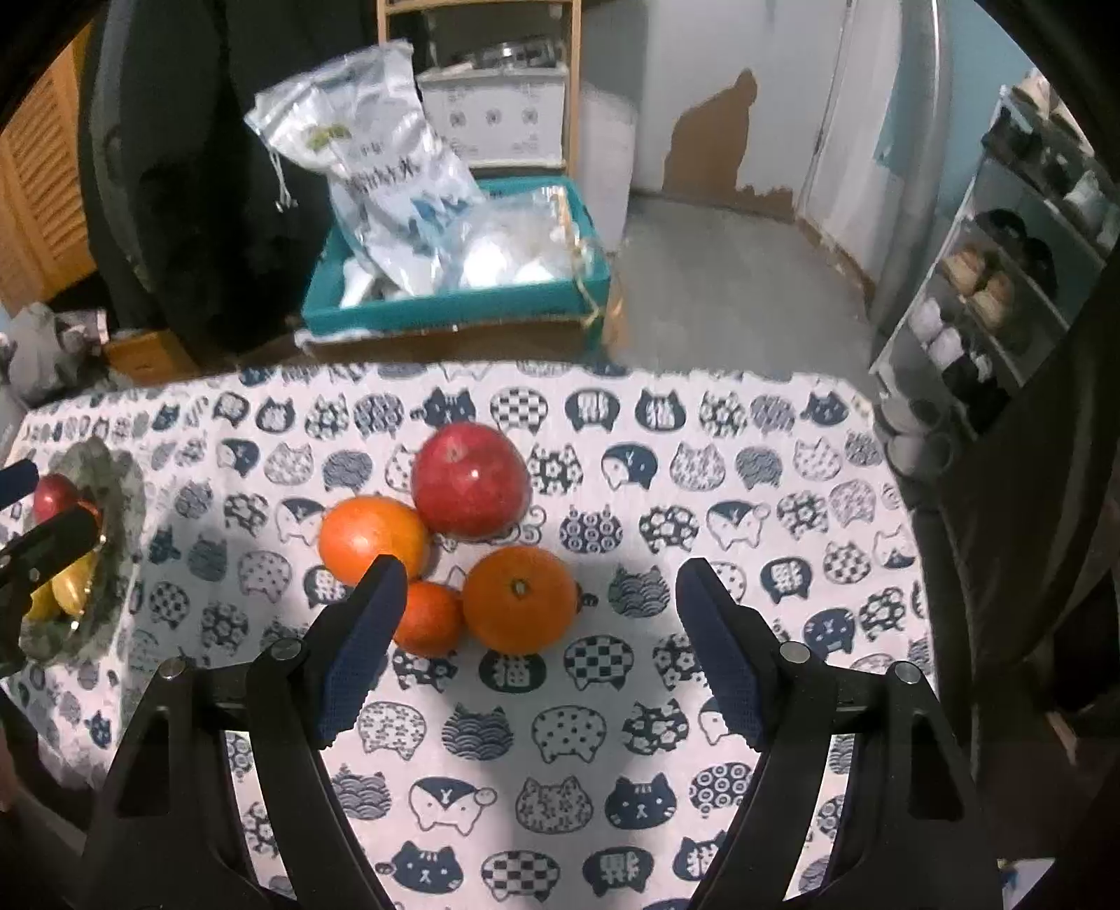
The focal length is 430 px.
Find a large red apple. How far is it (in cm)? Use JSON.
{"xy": [472, 488], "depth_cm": 23.0}
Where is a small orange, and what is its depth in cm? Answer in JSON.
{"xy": [519, 595], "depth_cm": 20.8}
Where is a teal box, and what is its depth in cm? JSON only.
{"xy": [550, 298], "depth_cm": 44.2}
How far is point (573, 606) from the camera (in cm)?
21.9
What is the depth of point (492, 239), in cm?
44.5
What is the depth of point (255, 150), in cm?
37.4
